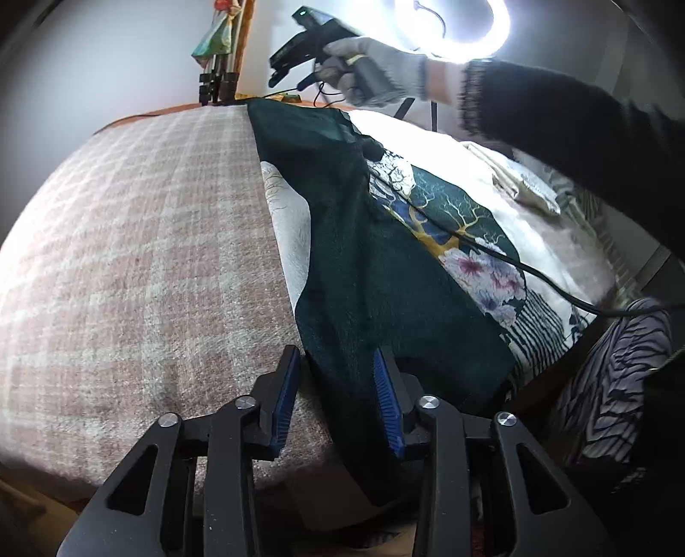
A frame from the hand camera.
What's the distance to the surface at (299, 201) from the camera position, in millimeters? 186
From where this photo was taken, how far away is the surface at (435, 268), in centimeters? 17.5
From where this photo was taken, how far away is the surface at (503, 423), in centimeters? 6.1
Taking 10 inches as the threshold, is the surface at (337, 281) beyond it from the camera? no
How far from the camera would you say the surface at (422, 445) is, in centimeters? 6.1
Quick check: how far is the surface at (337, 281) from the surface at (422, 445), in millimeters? 102
